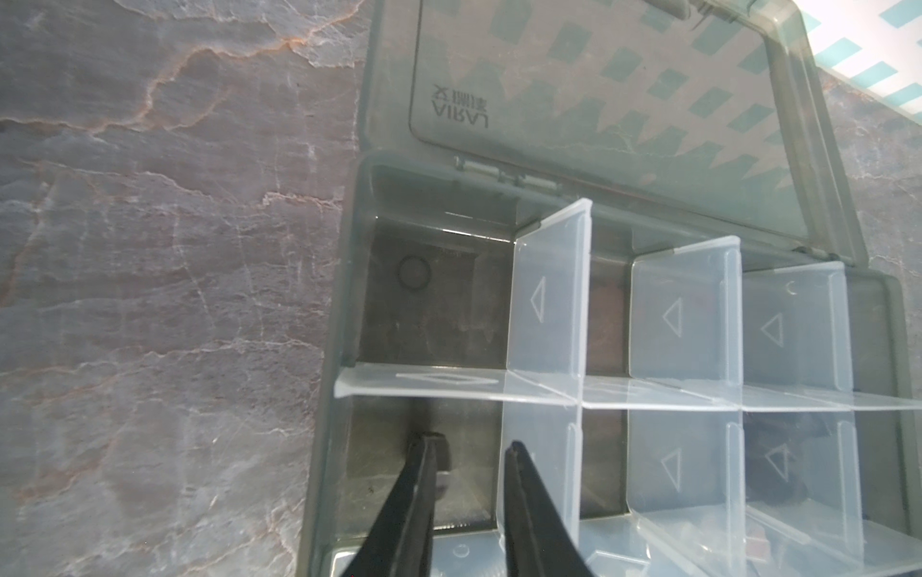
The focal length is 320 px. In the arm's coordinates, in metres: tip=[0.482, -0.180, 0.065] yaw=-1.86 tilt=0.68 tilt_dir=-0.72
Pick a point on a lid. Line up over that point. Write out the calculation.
Lid: at (661, 101)
Where the gripper would land: (428, 420)
Gap right in the picture ~ 0.147 m
Gap up in the picture ~ 0.170 m
Picture right, in the arm's axes = (cos(yaw), sin(yaw)) = (cos(-1.86), sin(-1.86)) = (-0.285, -0.958)
Picture up, in the arm's axes = (-sin(yaw), cos(yaw)) = (0.958, -0.285)
Move = gap right * picture right + gap up * picture up = 0.147 * (-0.285, -0.958) + 0.170 * (0.958, -0.285) = (0.121, -0.189) m
New position = tip + move = (0.482, -0.180) + (0.121, -0.189) = (0.603, -0.369) m
Distance to move = sqrt(0.121**2 + (-0.189)**2) = 0.224 m
Already lined up (within 0.02 m)? 0.224 >= 0.02, so no
